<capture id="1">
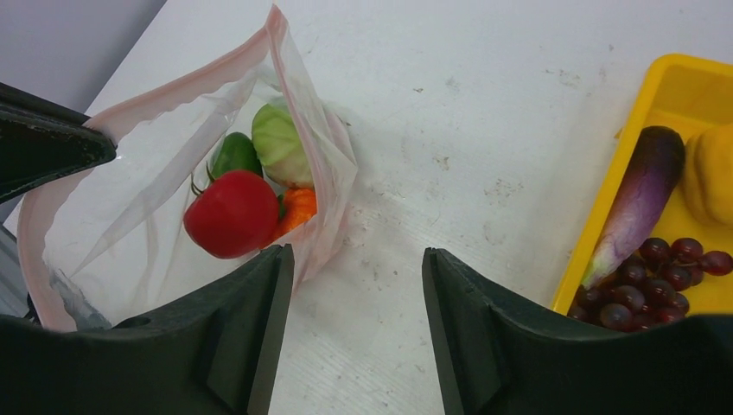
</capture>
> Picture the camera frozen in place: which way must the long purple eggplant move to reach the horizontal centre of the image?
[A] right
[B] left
B
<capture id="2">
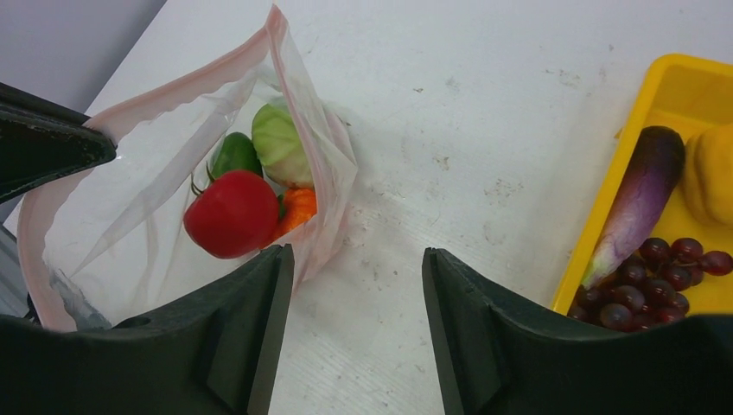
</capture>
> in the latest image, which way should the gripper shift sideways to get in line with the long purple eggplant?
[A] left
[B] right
B
